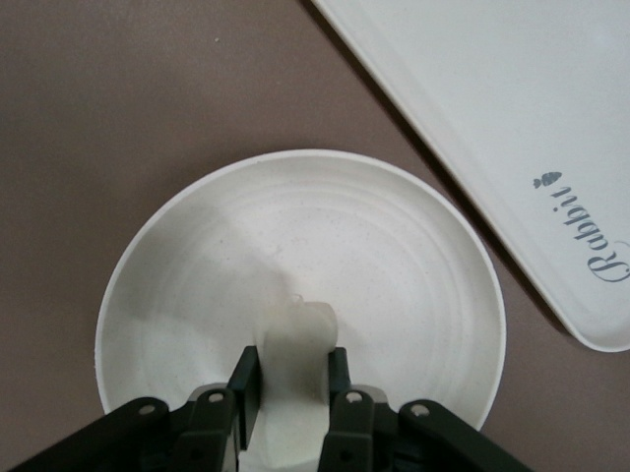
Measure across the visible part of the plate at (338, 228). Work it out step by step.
Actual size ≈ 18.3 cm
Edge pixels: (111, 276), (500, 292)
Size in pixels = √((500 - 111)² + (292 - 276)²) = 389 px
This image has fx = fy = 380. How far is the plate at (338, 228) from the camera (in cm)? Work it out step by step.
Distance = focal length × actual size / size in pixels = 380 × 18.3 / 389 = 17.9 cm
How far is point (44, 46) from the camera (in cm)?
17.2
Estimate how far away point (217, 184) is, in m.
0.170
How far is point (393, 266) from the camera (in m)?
0.205
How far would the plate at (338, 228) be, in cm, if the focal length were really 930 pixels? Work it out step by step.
Distance = focal length × actual size / size in pixels = 930 × 18.3 / 389 = 43.8 cm
